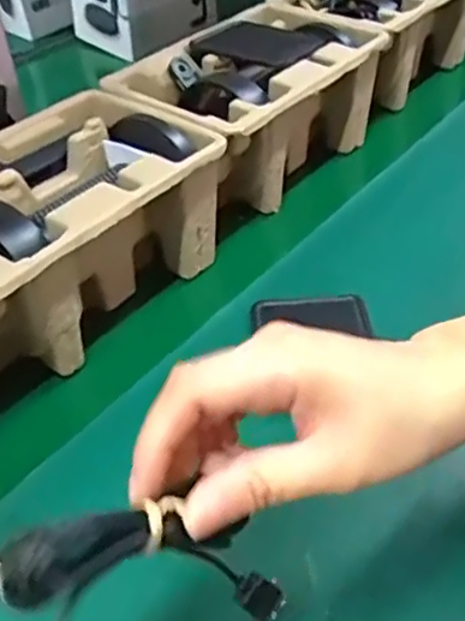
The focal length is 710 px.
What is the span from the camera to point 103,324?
55.4 cm

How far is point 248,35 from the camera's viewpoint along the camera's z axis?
0.63 m

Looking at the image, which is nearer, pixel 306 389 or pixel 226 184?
pixel 306 389

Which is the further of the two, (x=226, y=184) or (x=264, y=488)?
(x=226, y=184)

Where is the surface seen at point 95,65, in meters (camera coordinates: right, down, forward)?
(-0.184, -0.331, 0.952)

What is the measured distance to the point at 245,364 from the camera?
25.2cm

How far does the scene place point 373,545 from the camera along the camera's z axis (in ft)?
1.20

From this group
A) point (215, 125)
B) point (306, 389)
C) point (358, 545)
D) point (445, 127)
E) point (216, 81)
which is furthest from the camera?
point (445, 127)

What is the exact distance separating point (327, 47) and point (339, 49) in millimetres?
11

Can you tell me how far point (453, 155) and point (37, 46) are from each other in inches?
22.51

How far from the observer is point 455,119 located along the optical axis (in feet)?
2.29

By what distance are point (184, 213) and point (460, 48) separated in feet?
1.56

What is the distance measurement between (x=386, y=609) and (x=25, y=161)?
38.1 cm

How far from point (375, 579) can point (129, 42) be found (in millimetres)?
710

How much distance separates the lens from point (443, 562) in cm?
36.1

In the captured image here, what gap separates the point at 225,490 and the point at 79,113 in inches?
15.36

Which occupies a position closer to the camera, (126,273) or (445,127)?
(126,273)

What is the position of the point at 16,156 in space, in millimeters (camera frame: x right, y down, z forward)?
(-158, -112, 520)

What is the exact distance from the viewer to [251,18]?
66.7 centimetres

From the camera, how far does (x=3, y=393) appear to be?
48.7 cm

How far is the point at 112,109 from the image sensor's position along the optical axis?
1.818 ft

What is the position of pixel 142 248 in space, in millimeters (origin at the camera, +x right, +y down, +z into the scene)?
(-69, -48, 545)

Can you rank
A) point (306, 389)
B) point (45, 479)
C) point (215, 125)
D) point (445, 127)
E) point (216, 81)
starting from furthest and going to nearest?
point (445, 127) > point (216, 81) > point (215, 125) > point (45, 479) > point (306, 389)
